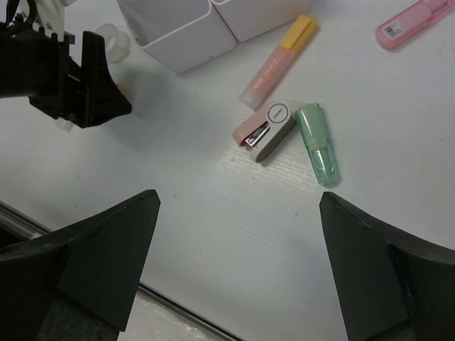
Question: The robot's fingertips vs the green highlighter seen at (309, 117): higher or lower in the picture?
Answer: Lower.

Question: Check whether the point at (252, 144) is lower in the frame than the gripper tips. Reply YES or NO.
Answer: NO.

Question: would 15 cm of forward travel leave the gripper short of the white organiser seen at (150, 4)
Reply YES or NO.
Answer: YES.

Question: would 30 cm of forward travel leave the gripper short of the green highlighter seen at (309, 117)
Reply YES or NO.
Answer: NO.

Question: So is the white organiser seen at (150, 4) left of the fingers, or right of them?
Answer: Left.

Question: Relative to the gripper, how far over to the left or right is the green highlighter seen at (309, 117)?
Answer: 6.4 cm right.

